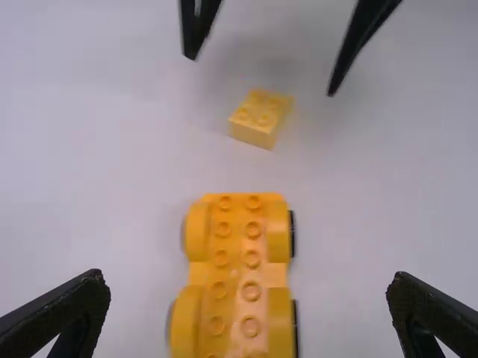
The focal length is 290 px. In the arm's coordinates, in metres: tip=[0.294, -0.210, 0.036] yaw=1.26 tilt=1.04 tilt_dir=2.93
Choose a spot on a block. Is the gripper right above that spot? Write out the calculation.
Block: pixel (256, 122)
Spot straight below the gripper: (264, 312)
Error right in the picture ≈ -0.001 m
Error up in the picture ≈ 0.120 m
Picture right, in the arm's axes = (cos(yaw), sin(yaw)) = (cos(1.26), sin(1.26)) = (0.306, 0.952)
Picture up, in the arm's axes = (-sin(yaw), cos(yaw)) = (-0.952, 0.306)
Move = error right × picture right + error up × picture up = -0.001 × (0.306, 0.952) + 0.120 × (-0.952, 0.306) = (-0.115, 0.036) m
Target = tip + move = (0.294, -0.210) + (-0.115, 0.036) = (0.179, -0.174) m
Length of the move = √((-0.115)² + 0.036²) = 0.121 m
Lined up (within 0.02 m)? 0.121 ≥ 0.02, so no
